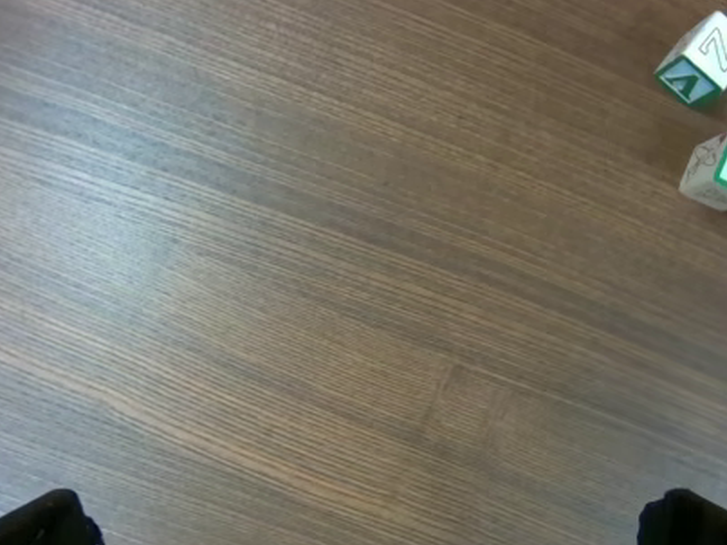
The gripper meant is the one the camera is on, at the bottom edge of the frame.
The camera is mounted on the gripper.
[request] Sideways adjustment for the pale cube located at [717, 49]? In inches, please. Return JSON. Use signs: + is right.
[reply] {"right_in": 7.1}
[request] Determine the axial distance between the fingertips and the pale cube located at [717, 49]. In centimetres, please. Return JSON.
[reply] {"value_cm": 26.5}
